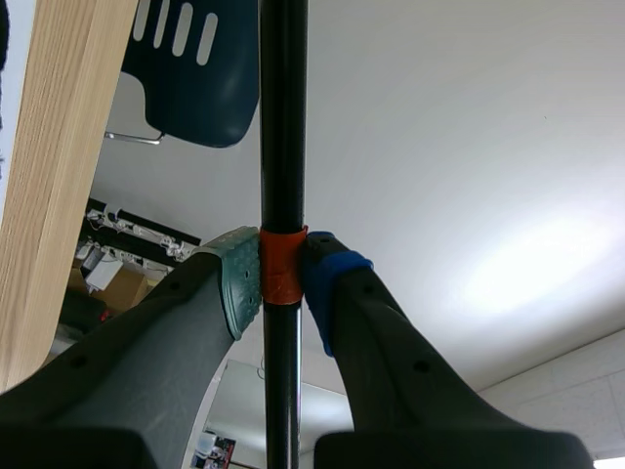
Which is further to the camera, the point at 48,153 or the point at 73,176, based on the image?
the point at 73,176

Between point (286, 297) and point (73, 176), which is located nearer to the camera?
point (286, 297)

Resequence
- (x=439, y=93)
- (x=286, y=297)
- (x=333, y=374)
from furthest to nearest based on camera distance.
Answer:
(x=333, y=374) > (x=439, y=93) > (x=286, y=297)

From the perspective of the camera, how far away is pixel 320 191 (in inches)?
54.24

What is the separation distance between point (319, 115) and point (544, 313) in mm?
1262

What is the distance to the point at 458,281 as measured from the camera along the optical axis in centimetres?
158.1

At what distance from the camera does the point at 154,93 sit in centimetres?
81.7

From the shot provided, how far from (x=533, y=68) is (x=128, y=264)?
1840mm

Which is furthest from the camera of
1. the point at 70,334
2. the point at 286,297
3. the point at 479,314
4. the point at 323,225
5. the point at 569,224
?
the point at 70,334

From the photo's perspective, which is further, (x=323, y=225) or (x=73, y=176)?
(x=323, y=225)

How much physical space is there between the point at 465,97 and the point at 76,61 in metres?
0.923

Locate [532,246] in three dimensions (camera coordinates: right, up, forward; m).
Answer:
(0.759, -0.051, 1.345)

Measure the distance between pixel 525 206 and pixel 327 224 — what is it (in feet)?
2.272

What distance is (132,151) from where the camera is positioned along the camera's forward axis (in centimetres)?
138.9

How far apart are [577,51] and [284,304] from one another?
1.067 meters

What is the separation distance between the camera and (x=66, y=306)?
5.914ft

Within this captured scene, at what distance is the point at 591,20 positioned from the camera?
0.827 m

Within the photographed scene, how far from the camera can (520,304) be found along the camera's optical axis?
1.596m

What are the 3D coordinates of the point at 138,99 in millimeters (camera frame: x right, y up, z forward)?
(-575, 424, 1207)

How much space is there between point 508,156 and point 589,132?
0.203 meters

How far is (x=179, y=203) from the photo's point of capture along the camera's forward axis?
60.90 inches

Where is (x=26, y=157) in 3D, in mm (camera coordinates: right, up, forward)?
(-253, 65, 327)

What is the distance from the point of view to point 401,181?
4.127 ft
